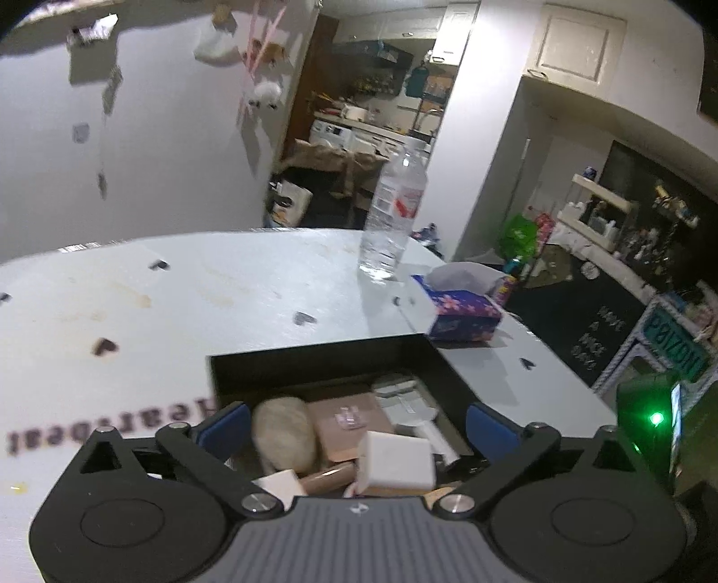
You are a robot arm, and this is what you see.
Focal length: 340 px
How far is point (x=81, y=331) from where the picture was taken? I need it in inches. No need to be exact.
From the viewpoint of this photo, point (x=81, y=331) is 11 inches away.

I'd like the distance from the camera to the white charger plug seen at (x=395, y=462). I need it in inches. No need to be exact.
Relative to the camera, the white charger plug seen at (x=395, y=462) sits at a depth of 9 inches.

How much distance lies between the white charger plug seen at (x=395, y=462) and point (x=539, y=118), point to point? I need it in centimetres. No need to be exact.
The 3D distance between the white charger plug seen at (x=395, y=462) and point (x=539, y=118) comes to 192 centimetres.

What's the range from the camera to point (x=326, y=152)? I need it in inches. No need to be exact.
The estimated depth of point (x=326, y=152) from the camera is 39 inches.

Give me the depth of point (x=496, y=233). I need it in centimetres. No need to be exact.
The distance from the camera to point (x=496, y=233) is 175 centimetres.

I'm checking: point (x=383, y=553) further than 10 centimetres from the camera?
no

